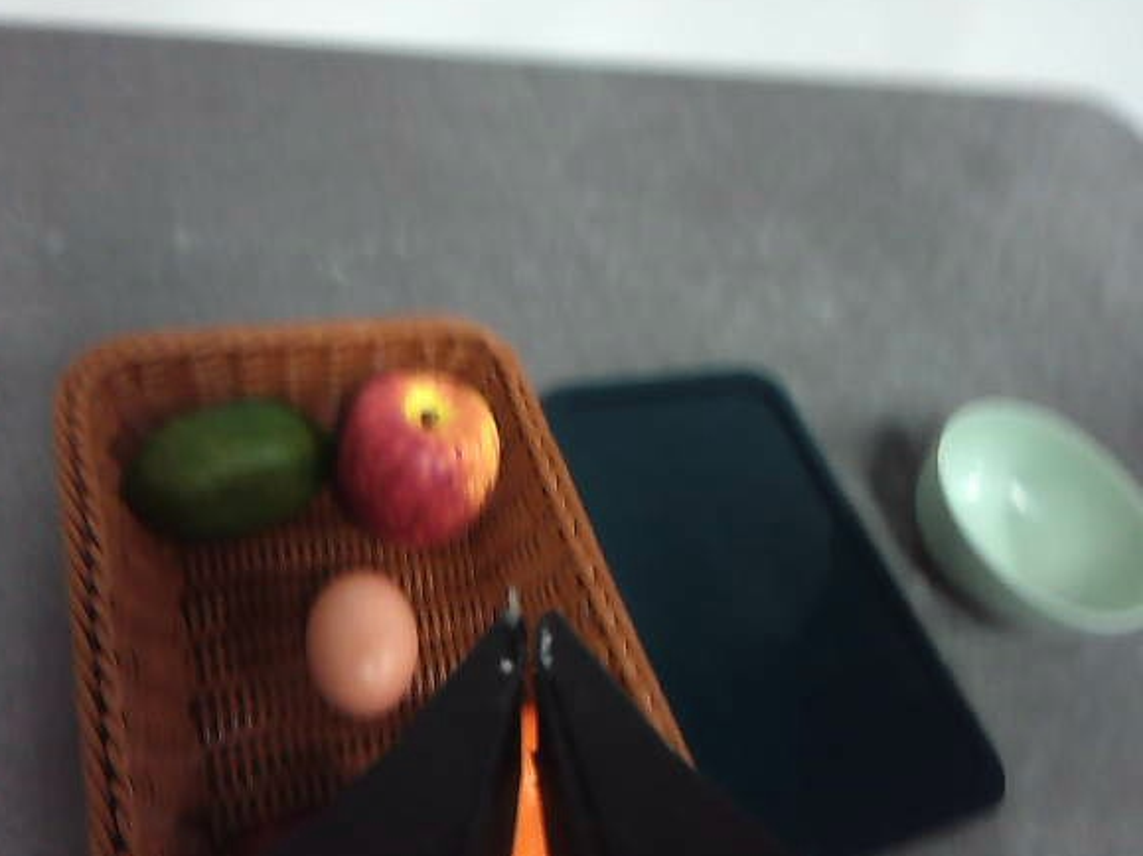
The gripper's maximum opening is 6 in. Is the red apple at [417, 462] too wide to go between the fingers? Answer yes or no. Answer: no
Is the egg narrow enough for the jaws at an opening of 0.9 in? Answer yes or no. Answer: no
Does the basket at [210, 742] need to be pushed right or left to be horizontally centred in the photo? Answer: right
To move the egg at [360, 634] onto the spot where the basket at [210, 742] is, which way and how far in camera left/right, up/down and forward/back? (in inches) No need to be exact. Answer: left: 2 in, down: 2 in, back: 0 in
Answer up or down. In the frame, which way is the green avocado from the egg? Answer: up
